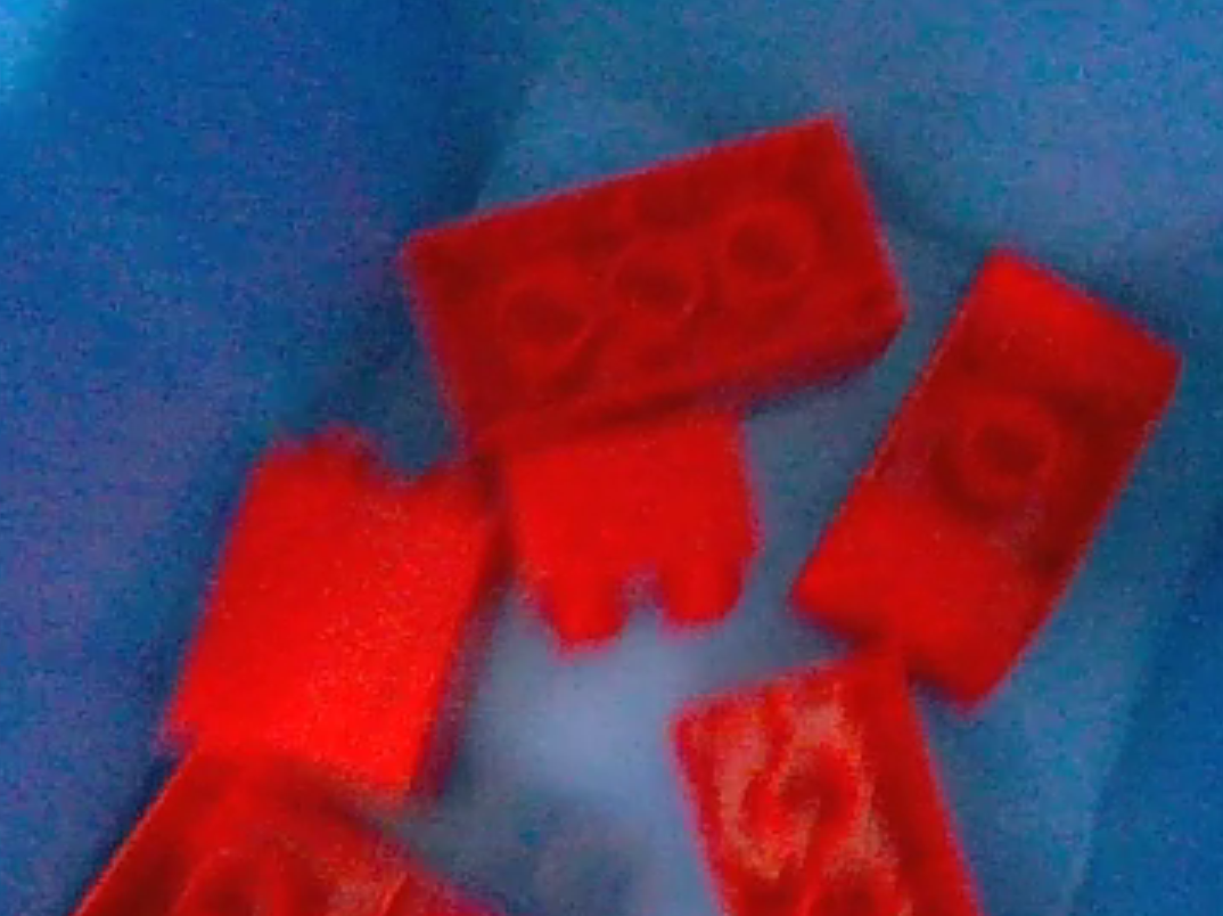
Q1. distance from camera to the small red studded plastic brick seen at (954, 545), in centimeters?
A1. About 18.2 cm.

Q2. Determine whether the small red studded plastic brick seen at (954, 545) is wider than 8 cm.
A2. Nope.

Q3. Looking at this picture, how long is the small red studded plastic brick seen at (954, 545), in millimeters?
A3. About 56 mm.

